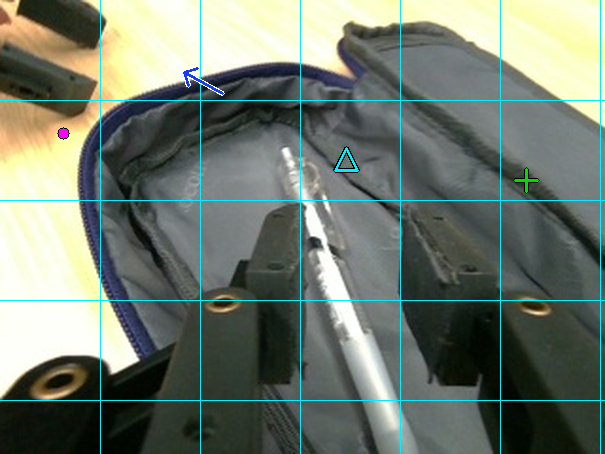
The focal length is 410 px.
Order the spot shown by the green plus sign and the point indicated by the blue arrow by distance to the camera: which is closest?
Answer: The spot shown by the green plus sign.
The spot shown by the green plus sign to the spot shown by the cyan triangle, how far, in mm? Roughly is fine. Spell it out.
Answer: Seventy-seven millimetres.
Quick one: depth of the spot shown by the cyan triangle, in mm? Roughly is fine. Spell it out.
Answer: One hundred ninety millimetres.
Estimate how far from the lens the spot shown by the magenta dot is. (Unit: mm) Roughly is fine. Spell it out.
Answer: Two hundred sixteen millimetres.
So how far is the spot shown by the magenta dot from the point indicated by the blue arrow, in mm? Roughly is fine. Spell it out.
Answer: Seventy-three millimetres.
